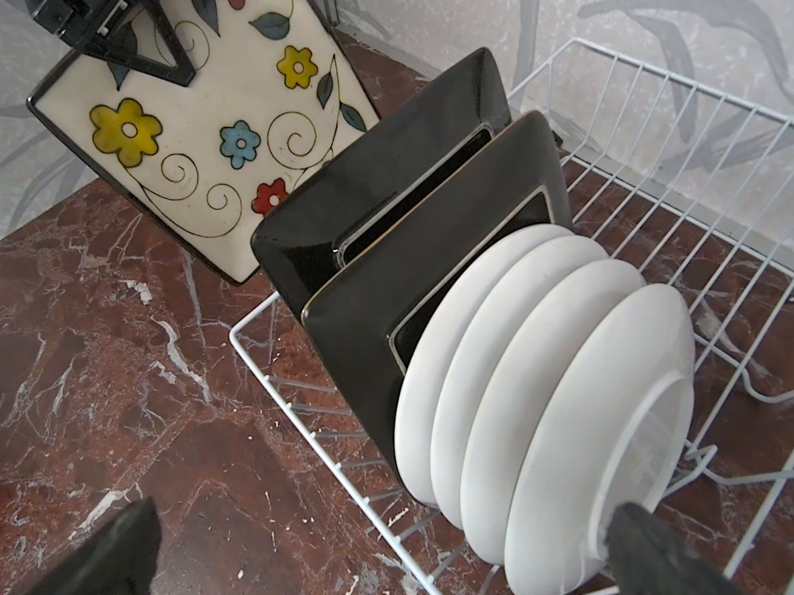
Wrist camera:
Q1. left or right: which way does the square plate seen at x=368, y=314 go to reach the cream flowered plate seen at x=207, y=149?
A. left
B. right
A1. A. left

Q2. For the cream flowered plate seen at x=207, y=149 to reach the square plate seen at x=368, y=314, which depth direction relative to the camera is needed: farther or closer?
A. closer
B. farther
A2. A. closer

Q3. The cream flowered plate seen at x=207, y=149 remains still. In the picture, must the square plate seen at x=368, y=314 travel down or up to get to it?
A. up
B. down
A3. A. up

